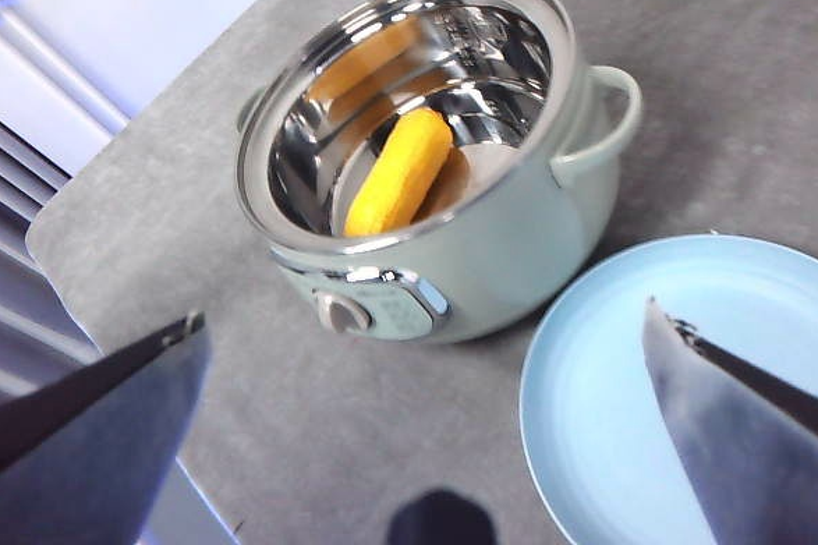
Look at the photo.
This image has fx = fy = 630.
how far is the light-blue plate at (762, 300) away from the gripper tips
298 mm

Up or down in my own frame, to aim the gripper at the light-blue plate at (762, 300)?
down

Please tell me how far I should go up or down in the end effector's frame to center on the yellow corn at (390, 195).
73 mm down

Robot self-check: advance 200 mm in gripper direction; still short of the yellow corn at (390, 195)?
yes

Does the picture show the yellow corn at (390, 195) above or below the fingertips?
above

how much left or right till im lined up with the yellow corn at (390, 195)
27 mm to the left

